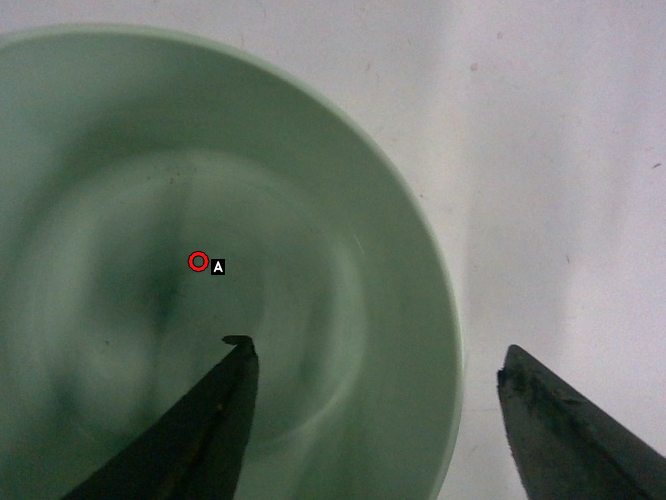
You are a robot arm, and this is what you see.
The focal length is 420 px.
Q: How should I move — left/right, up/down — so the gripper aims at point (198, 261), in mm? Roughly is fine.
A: left by 51 millimetres, up by 10 millimetres
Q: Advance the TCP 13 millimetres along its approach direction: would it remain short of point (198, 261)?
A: yes
